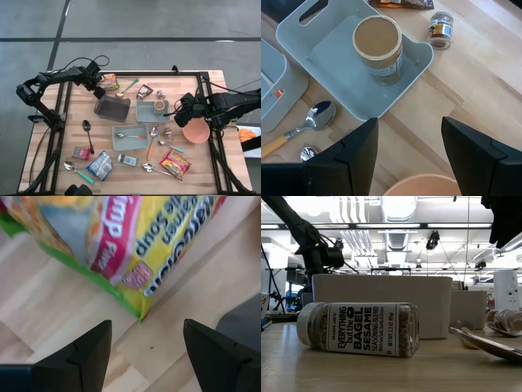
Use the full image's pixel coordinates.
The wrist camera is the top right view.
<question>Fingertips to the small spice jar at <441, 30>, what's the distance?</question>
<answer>Roughly 23 centimeters.</answer>
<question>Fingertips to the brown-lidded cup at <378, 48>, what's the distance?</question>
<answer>Roughly 13 centimeters.</answer>
